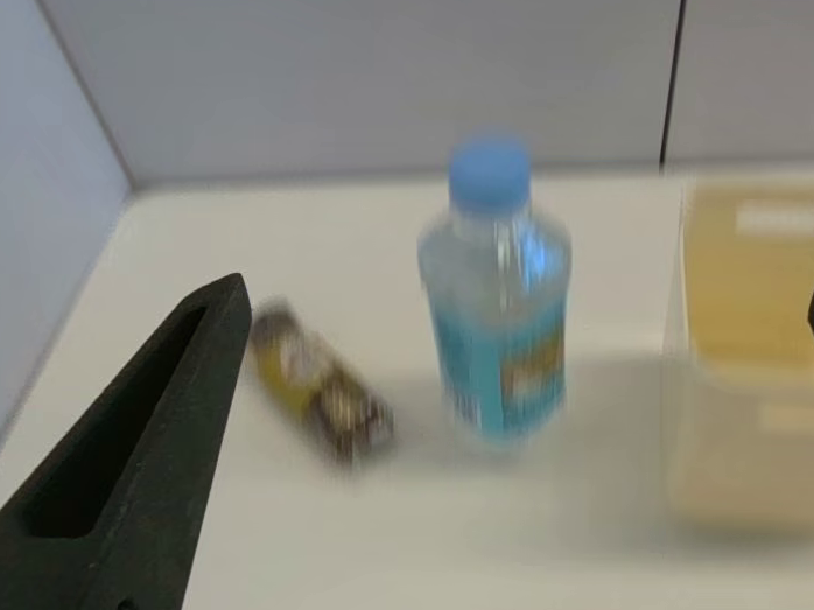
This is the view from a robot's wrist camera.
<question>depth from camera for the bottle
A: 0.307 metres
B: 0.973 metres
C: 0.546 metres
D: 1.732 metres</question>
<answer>A: 0.307 metres</answer>
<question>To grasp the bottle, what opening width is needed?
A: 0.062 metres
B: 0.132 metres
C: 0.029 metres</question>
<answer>A: 0.062 metres</answer>
